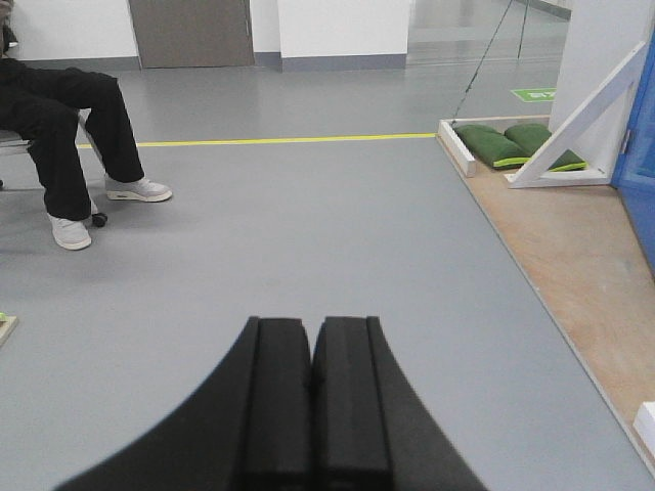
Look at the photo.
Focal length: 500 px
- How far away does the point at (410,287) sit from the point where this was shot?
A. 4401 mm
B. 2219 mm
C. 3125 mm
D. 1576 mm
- D
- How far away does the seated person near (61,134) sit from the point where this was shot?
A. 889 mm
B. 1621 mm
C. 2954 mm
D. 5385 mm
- B
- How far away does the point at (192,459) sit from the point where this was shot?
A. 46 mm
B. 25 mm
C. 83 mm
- C
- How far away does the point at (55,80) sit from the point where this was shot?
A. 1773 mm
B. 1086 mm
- A
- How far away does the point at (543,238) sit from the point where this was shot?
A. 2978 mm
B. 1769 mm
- B
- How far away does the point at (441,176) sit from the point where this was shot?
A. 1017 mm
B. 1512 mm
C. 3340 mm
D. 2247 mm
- D
